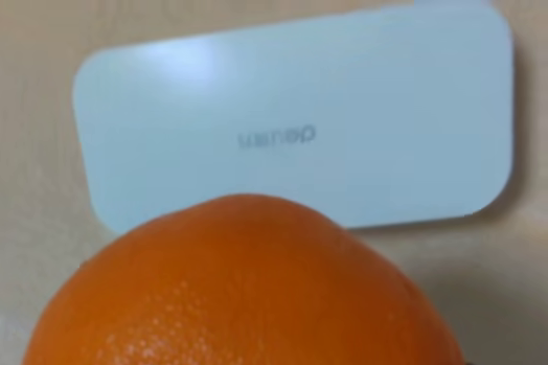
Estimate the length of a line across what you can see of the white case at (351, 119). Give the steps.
Actual span ≈ 13.1 cm
Opposite edges: (82, 151), (513, 100)
Span in pixels = √((513 - 82)² + (151 - 100)²) = 434 px
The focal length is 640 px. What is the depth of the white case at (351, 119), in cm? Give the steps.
Depth = focal length · actual span / span in pixels = 640 · 13.1 / 434 = 19.3 cm
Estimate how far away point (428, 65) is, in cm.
18.1
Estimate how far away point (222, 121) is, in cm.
19.2
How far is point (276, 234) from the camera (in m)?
0.088
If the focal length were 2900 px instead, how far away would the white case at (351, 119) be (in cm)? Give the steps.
Depth = focal length · actual span / span in pixels = 2900 · 13.1 / 434 = 87.5 cm
